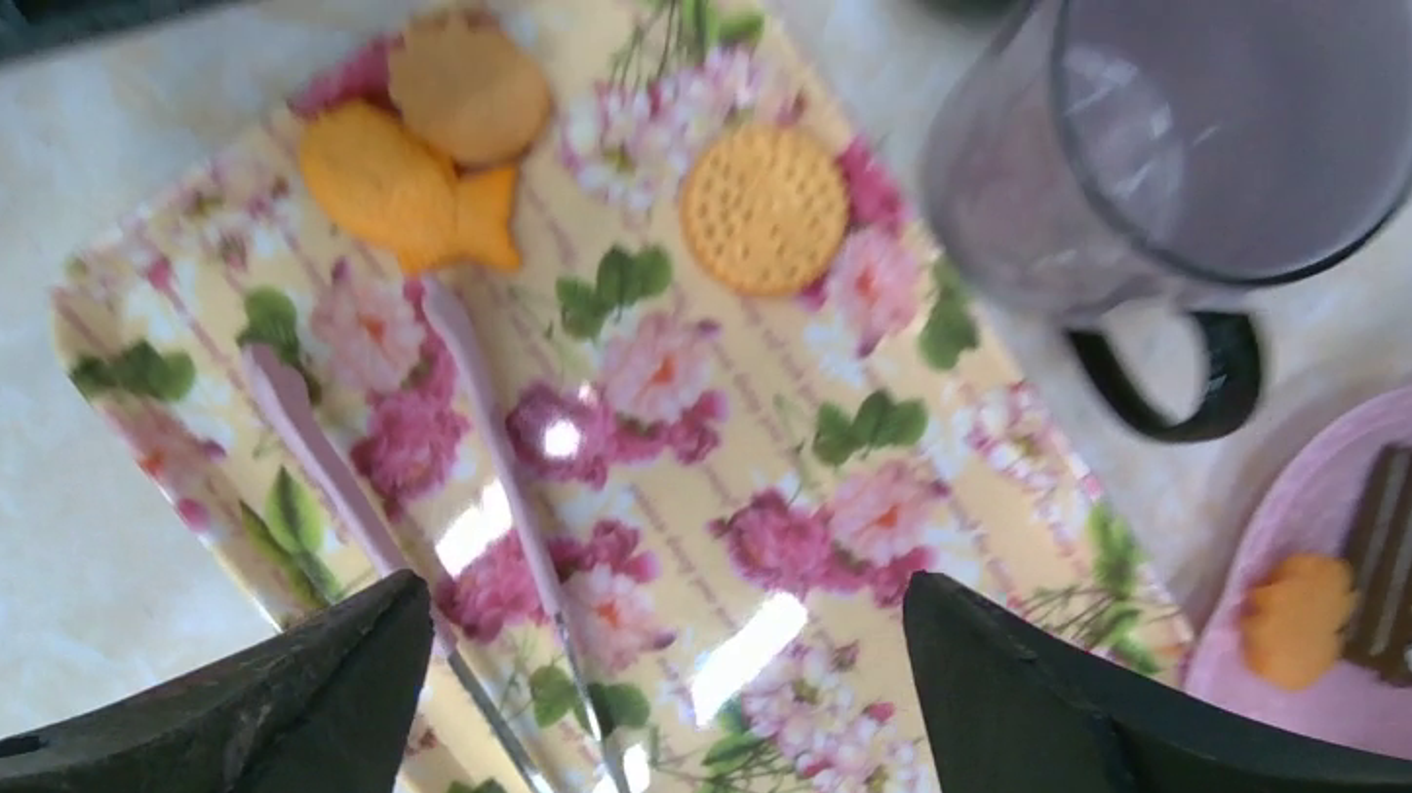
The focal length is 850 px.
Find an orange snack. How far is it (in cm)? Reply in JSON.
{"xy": [1299, 603], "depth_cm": 25.6}
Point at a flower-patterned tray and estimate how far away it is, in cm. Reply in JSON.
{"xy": [788, 449], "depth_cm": 25.2}
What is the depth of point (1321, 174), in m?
0.185
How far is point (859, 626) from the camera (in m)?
0.258
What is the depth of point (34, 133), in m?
0.231
